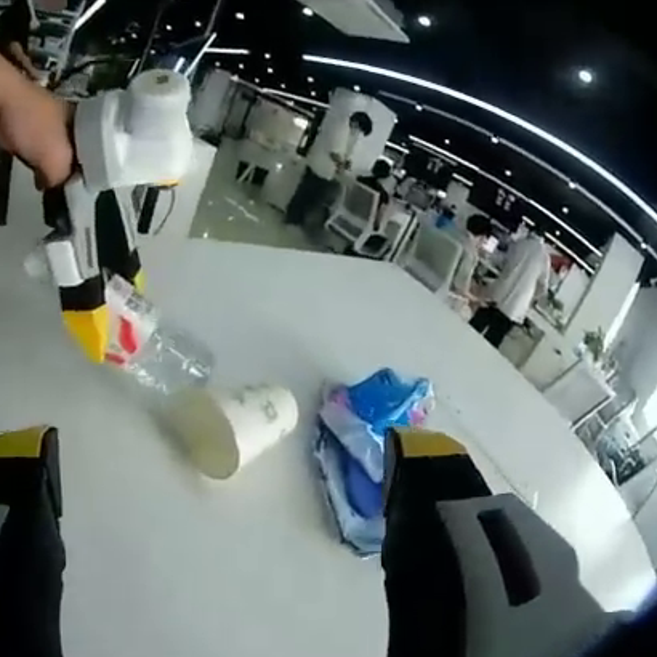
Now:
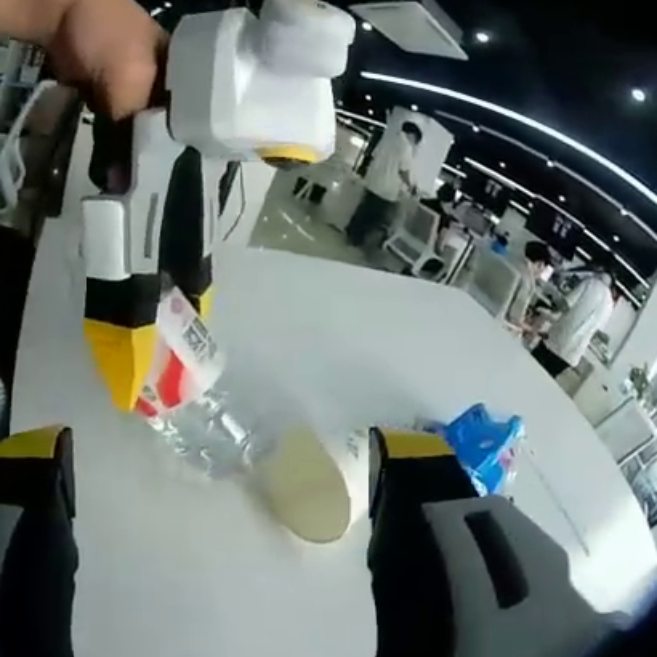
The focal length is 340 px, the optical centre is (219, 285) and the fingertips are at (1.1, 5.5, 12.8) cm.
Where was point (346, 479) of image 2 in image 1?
[233, 425]
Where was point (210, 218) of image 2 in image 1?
[130, 226]
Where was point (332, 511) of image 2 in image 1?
[226, 453]
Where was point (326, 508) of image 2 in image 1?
[221, 450]
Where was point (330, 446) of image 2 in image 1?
[222, 400]
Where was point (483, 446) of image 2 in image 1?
[391, 405]
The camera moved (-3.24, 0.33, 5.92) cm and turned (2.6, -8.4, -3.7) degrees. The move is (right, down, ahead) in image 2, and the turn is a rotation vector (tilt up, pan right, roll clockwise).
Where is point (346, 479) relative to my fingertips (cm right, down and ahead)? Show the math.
Same point in image 1: (233, 425)
Lens distortion: too large to triangulate
Depth ~ 14.7 cm
Right of the camera ~ 6.6 cm
Down from the camera ~ 10.1 cm
From the fingertips = (right, down, depth) - fingertips = (6.6, 10.1, 14.7) - (1.1, 5.5, 12.8) = (5.5, 4.6, 1.9) cm
Would closing now pinch that exact spot? no
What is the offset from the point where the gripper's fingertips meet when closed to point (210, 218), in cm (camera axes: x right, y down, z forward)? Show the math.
Same point in image 1: (130, 226)
Lens distortion: too large to triangulate
Depth ~ 19.1 cm
Right of the camera = (x - centre x) * depth / focal length = (210 - 219) * 19.1 / 340 = -0.5 cm
Down from the camera = (y - centre y) * depth / focal length = (218 - 285) * 19.1 / 340 = -3.8 cm
From the fingertips = (right, down, depth) - fingertips = (-0.5, -3.8, 19.1) - (1.1, 5.5, 12.8) = (-1.6, -9.3, 6.3) cm
Would closing now pinch that exact spot? no
